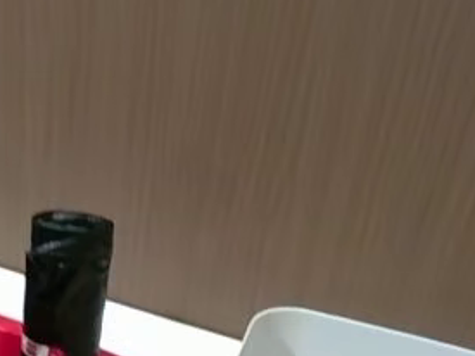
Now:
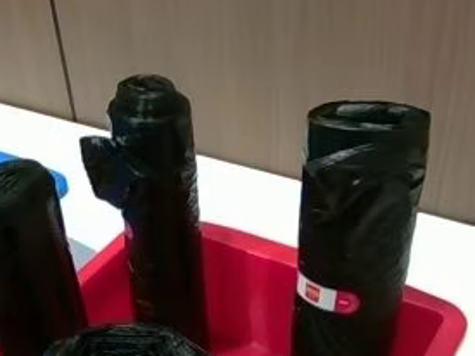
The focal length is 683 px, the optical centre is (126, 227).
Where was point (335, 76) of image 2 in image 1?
[71, 197]
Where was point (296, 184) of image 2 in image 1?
hidden
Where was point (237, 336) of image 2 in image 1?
out of view
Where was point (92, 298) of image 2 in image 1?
out of view
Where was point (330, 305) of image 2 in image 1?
out of view
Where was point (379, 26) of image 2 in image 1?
[102, 163]
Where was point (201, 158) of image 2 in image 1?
out of view
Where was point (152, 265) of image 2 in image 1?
out of view
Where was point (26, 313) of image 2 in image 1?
out of view
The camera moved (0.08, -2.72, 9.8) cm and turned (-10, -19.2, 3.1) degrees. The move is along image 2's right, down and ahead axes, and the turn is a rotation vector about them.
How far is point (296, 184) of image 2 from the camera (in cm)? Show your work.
In image 1: hidden, so can't triangulate
Depth ≈ 52.7 cm
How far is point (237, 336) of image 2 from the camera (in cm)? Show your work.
In image 1: out of view, so can't triangulate
Depth ≈ 39.0 cm
